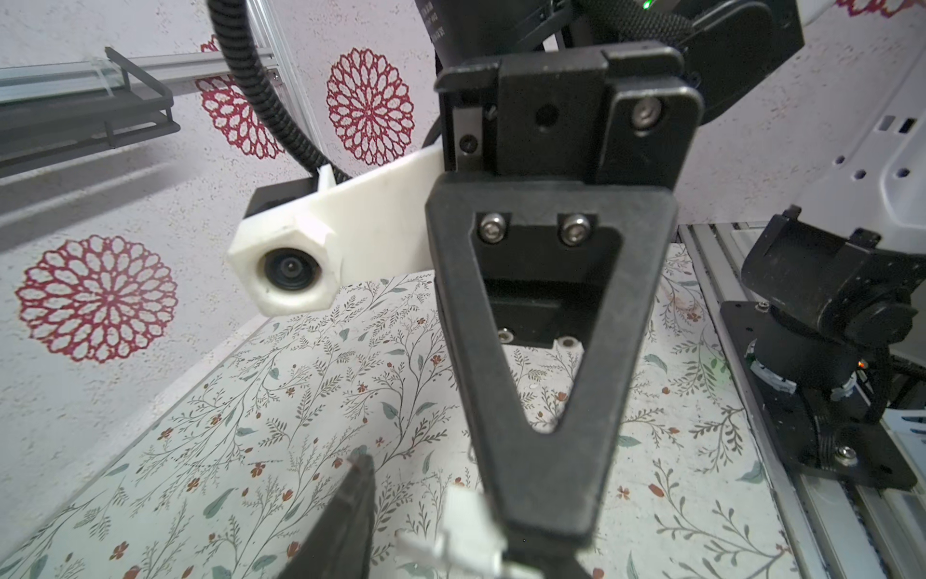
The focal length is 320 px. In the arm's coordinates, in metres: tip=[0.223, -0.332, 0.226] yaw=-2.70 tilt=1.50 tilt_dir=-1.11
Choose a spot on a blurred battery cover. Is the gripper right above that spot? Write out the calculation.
Blurred battery cover: pixel (451, 544)
Where the gripper would land: below the image
Gap right in the image ≈ 0.009 m
Gap up in the image ≈ -0.028 m (measured parallel to the ground, though from here the point appears above the landing spot)
Image right, in the arm's axes = (cos(yaw), sin(yaw)) = (cos(-2.70), sin(-2.70)) = (-0.904, -0.427)
Image up, in the arm's axes = (-sin(yaw), cos(yaw)) = (0.427, -0.904)
Move = gap right × image right + gap up × image up = 0.009 × (-0.904, -0.427) + (-0.028) × (0.427, -0.904) = (-0.020, 0.021) m
Goal = tip + move = (0.223, -0.332) + (-0.020, 0.021) = (0.203, -0.311) m
Length of the move = √((-0.020)² + 0.021²) = 0.029 m
Lined up (within 0.02 m)? 0.029 ≥ 0.02, so no
